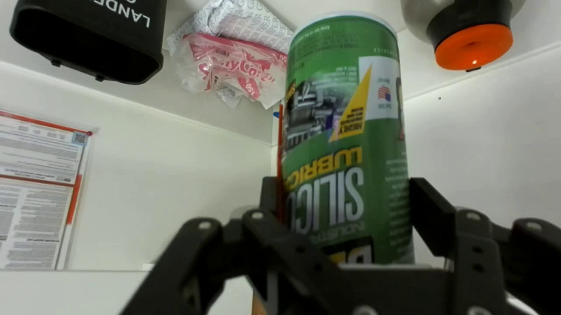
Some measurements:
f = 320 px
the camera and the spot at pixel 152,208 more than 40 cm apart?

yep

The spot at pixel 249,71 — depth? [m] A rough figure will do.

around 0.62 m

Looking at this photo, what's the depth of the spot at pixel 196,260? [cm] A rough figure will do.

around 10 cm

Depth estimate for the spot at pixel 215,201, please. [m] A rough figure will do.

around 0.75 m

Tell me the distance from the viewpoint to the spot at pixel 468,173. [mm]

around 514 mm

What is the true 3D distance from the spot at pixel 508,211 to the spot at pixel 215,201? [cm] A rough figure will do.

around 56 cm

